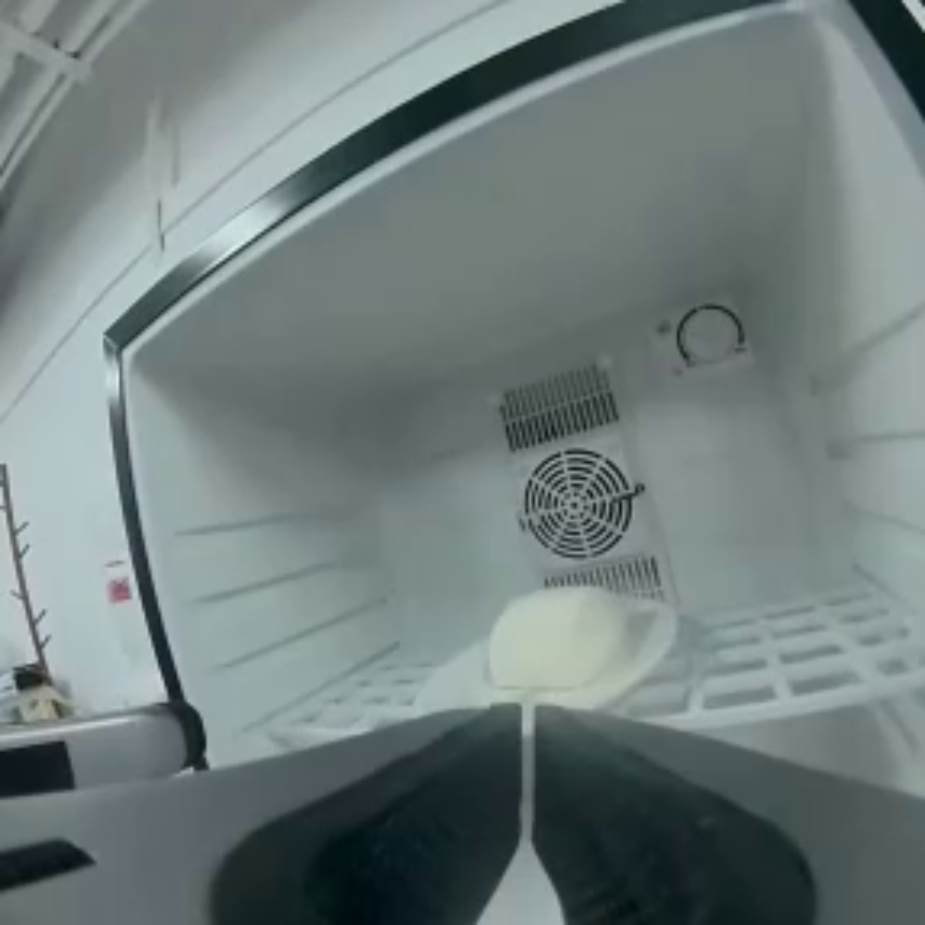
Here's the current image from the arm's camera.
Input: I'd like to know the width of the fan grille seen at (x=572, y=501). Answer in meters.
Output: 0.08 meters
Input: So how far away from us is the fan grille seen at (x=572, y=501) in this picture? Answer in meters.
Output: 0.35 meters
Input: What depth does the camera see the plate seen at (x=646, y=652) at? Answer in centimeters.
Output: 22 centimeters
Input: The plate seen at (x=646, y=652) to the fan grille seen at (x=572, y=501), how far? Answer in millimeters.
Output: 144 millimeters
